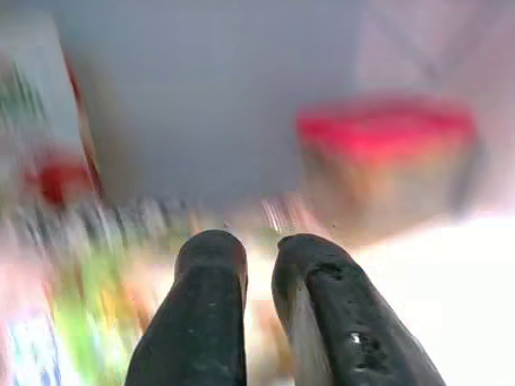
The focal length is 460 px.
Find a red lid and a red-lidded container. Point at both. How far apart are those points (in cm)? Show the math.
Red lid: at (374, 129), depth ≈ 28.2 cm
Red-lidded container: at (388, 161), depth ≈ 27.2 cm
Difference in the image plane ≈ 2.1 cm
Depth difference = 28.2 − 27.2 = 1.0 cm
Straight-line distance = √(difference in the image plane² + depth difference²) = √(2.1² + 1.0²) = 2.3 cm
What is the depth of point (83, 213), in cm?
24.7
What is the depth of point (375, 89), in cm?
33.1
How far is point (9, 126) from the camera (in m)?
0.254
